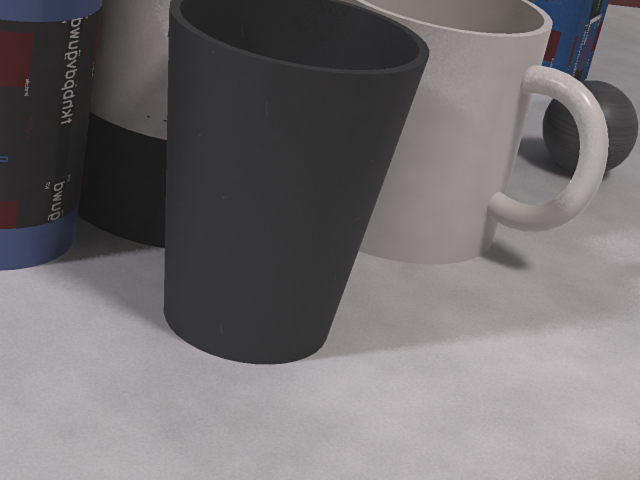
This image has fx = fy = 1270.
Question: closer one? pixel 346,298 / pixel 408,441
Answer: Pixel 408,441.

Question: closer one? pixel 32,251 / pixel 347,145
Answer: Pixel 347,145.

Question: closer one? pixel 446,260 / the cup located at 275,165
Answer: The cup located at 275,165.

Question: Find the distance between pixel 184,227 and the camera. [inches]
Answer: 14.6 inches.

